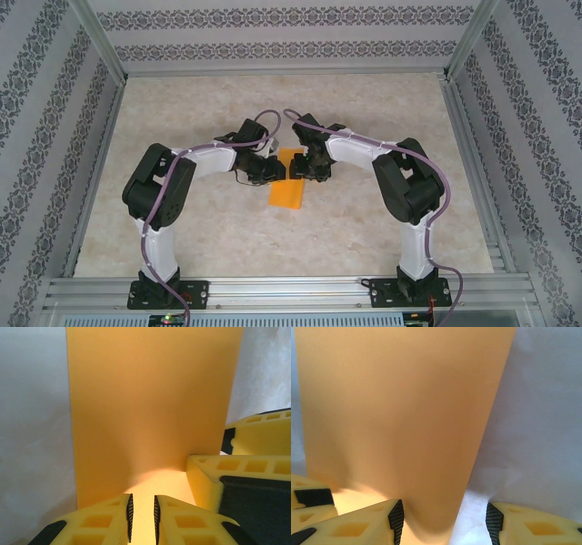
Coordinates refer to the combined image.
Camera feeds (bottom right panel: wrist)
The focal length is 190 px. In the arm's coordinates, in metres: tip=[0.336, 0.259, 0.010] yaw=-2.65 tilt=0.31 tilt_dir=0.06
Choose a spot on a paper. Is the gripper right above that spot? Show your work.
Paper: pixel (397, 405)
Going straight down, the gripper lands at: (448, 505)
Gap right in the picture ≈ -0.022 m
Gap up in the picture ≈ 0.049 m
Picture right, in the arm's axes = (cos(yaw), sin(yaw)) = (cos(-2.65), sin(-2.65)) = (-0.882, -0.472)
Picture up, in the arm's axes = (-sin(yaw), cos(yaw)) = (0.472, -0.882)
Move = gap right × picture right + gap up × picture up = -0.022 × (-0.882, -0.472) + 0.049 × (0.472, -0.882) = (0.043, -0.033) m
New position = tip + move = (0.336, 0.259) + (0.043, -0.033) = (0.379, 0.226) m
Length of the move = √(0.043² + (-0.033)²) = 0.054 m
Lined up (within 0.02 m)? 0.054 ≥ 0.02, so no
